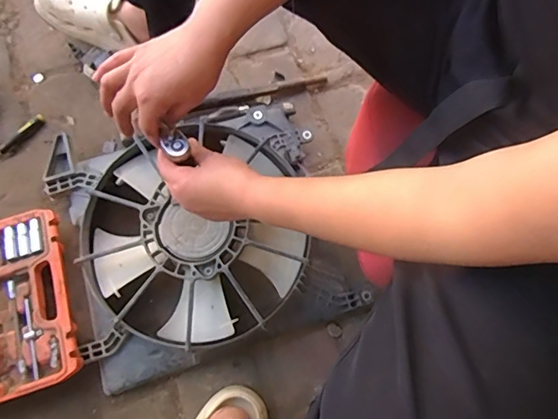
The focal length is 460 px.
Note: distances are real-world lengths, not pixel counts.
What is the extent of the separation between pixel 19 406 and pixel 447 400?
0.635m

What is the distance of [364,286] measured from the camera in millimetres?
700

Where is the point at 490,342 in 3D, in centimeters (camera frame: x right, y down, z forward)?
(12.7, 8.0, 27.6)

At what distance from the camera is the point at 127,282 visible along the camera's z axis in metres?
0.663

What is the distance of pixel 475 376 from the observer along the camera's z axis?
257mm

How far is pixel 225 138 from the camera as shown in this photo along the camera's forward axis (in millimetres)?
727

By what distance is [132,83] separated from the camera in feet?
1.489

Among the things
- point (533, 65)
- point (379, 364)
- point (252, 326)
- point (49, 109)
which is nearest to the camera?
point (379, 364)

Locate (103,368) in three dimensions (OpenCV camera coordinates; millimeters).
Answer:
(-244, 222, 660)

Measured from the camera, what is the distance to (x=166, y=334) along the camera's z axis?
0.660 meters

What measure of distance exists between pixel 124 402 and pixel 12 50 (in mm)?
645

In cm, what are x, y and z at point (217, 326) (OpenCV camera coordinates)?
(-8.6, 16.3, 65.4)

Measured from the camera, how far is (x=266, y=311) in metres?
0.680

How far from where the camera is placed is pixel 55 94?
820mm

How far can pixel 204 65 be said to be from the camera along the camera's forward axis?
0.434 m

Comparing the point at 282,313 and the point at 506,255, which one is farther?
the point at 282,313

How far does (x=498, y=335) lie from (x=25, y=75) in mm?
863

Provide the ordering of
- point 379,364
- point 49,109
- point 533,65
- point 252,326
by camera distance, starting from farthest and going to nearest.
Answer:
point 49,109, point 252,326, point 533,65, point 379,364

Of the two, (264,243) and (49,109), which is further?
(49,109)

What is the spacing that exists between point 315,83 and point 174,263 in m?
0.403

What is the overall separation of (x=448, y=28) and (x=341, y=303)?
0.402 m

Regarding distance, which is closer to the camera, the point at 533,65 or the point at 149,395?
the point at 533,65

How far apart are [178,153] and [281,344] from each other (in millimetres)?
347
